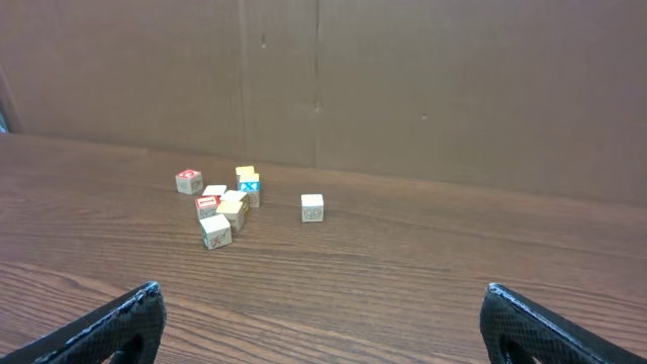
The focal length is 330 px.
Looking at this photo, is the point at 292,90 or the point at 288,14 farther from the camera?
the point at 292,90

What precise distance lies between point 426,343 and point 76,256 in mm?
407

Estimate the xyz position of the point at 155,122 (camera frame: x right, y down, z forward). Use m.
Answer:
(-0.359, -0.126, 0.707)

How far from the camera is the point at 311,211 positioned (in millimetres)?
461

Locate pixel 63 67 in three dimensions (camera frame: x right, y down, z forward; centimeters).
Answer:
(-56.5, -24.9, 71.1)

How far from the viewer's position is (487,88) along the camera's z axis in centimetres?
51.7

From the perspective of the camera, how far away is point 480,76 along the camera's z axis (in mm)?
513

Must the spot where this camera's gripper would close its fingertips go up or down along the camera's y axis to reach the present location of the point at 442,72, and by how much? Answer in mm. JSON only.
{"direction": "up", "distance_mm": 209}

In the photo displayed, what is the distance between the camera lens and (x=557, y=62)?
479 mm

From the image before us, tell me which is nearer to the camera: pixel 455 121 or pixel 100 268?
pixel 100 268

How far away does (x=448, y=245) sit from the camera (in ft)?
1.40

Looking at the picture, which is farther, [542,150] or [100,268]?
[542,150]

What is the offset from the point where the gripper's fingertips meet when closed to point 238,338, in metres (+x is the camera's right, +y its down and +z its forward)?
(-0.075, 0.108, 0.202)

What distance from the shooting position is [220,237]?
410mm

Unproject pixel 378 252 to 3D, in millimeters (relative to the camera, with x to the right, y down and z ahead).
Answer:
(73, 90, 413)

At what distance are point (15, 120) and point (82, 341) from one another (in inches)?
41.70

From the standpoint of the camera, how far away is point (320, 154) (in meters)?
0.64

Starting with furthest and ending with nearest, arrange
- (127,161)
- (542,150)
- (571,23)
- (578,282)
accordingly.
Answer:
(127,161) → (542,150) → (571,23) → (578,282)

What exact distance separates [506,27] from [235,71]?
17.92 inches

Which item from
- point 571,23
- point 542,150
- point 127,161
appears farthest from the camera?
point 127,161

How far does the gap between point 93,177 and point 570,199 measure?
835mm

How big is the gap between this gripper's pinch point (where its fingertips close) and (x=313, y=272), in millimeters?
291

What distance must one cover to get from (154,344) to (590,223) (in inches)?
23.27

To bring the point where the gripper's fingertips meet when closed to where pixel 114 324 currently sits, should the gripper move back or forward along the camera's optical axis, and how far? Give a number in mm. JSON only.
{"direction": "back", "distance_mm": 22}

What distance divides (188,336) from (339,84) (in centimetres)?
44.3

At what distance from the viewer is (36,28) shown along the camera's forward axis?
68.9 cm

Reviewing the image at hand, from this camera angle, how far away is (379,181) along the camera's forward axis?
59.9 centimetres
